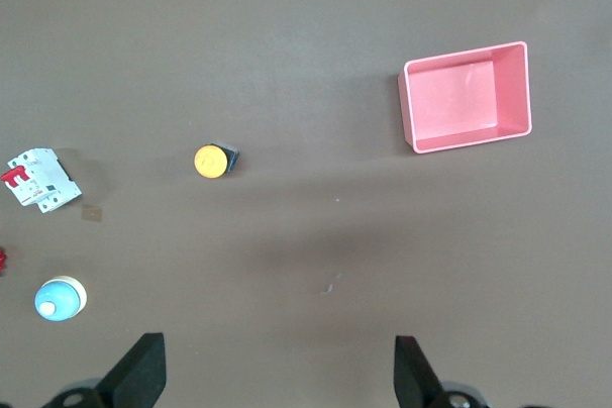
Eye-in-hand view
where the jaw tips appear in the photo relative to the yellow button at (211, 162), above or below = below
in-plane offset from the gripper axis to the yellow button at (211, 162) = left: 10.3 centimeters / up: 7.4 centimeters
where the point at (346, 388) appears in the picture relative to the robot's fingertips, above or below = below
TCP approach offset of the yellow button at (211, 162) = 31.3 centimeters
